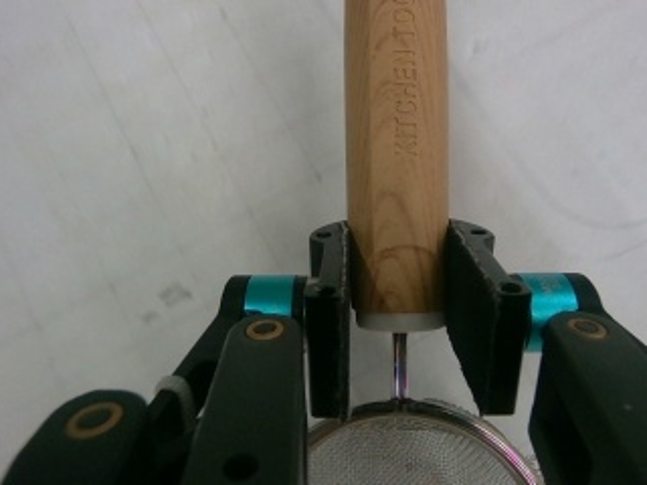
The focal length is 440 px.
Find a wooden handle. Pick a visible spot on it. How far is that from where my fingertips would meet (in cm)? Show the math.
Where the fingertips would meet: pixel (386, 267), depth ≈ 11.2 cm
Wooden handle: pixel (395, 27), depth ≈ 9.7 cm
Forward = object depth - fingertip depth = 9.7 - 11.2 = -1.5 cm
Right of the fingertips ≈ 0.1 cm
Down from the fingertips ≈ -5.4 cm
Total distance = √(forward² + right² + down²) = √((-1.5)² + 0.1² + (-5.4)²) = 5.6 cm
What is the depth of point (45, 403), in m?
0.126
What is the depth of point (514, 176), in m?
0.138
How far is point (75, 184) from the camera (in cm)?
13.8
